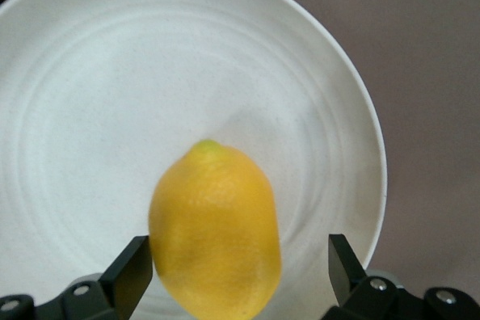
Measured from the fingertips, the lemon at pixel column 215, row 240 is 3 cm away.
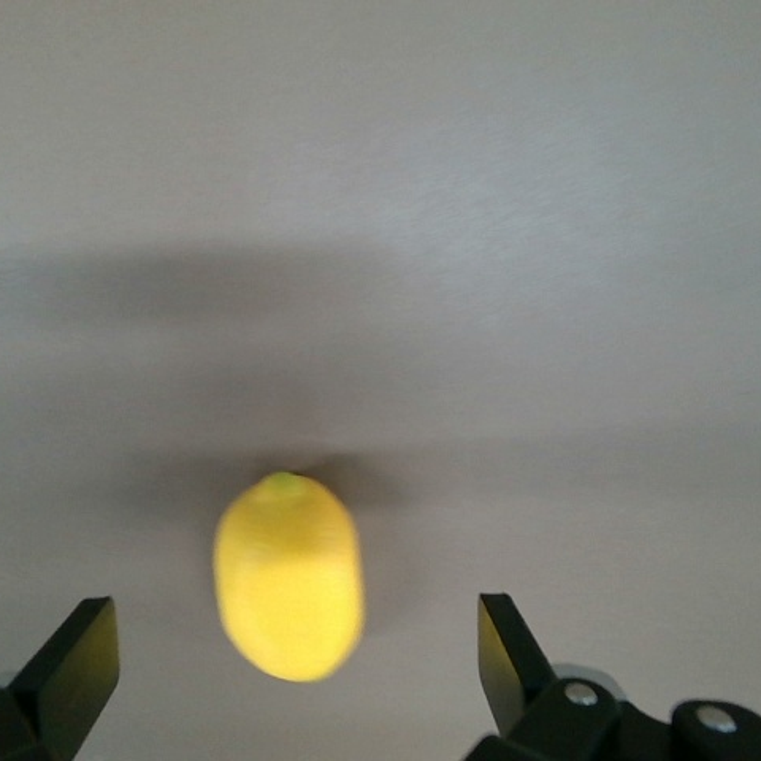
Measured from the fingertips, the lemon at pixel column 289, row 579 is 7 cm away.
